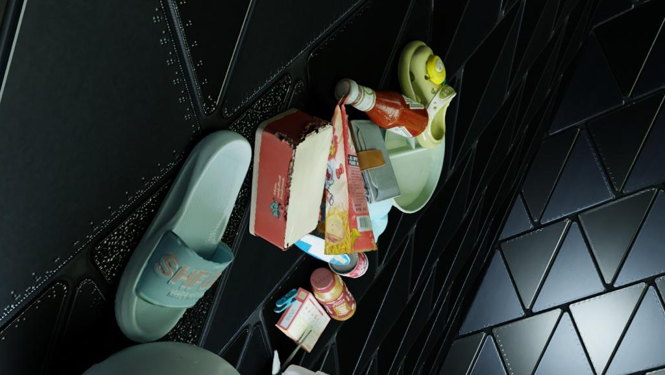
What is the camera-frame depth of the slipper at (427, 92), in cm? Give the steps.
Edges: (412, 41), (442, 143)
Real size across the line of sight: about 18.0 cm
Apparent size = sqrt((442 - 412)^2 + (143 - 41)^2) = 106 px
Focal length: about 600 px
Distance from the camera = focal length * real size / apparent size = 600 * 18.0 / 106 = 101.9 cm
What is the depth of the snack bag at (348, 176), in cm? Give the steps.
Edges: (339, 101), (368, 251)
Real size across the line of sight: about 20.8 cm
Apparent size = sqrt((368 - 339)^2 + (251 - 101)^2) = 153 px
Distance from the camera = focal length * real size / apparent size = 600 * 20.8 / 153 = 81.6 cm
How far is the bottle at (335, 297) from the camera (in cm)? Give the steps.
Edges: (316, 269), (349, 318)
Real size across the line of sight: about 10.8 cm
Apparent size = sqrt((349 - 316)^2 + (318 - 269)^2) = 59 px
Distance from the camera = focal length * real size / apparent size = 600 * 10.8 / 59 = 109.8 cm
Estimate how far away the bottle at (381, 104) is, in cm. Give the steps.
Edges: (334, 89), (427, 124)
Real size across the line of sight: about 15.1 cm
Apparent size = sqrt((427 - 334)^2 + (124 - 89)^2) = 99 px
Distance from the camera = focal length * real size / apparent size = 600 * 15.1 / 99 = 91.5 cm
